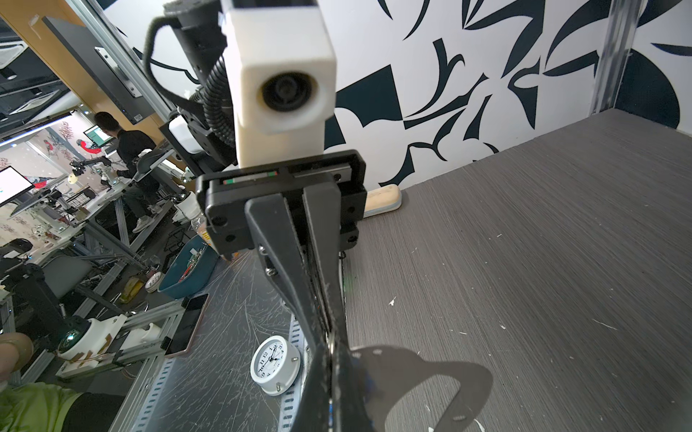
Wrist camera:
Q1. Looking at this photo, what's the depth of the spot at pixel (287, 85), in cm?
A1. It's 8.2 cm away.

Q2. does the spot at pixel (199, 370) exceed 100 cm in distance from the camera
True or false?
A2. False.

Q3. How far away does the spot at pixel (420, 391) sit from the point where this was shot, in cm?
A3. It's 36.0 cm away.

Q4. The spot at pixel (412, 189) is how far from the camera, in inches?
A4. About 26.8 in.

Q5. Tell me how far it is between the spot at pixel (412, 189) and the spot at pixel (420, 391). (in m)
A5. The distance is about 0.460 m.

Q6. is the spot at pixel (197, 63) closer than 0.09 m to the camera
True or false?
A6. False.

